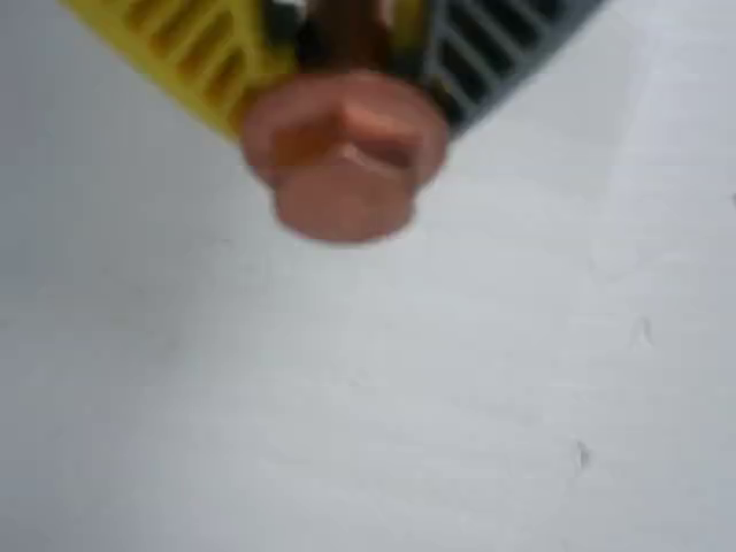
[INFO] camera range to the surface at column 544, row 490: 21.0 centimeters
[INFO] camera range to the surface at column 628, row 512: 20.0 centimeters
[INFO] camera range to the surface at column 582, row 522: 20.2 centimeters
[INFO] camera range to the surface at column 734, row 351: 21.5 centimeters
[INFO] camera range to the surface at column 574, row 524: 20.3 centimeters
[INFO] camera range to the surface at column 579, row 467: 21.0 centimeters
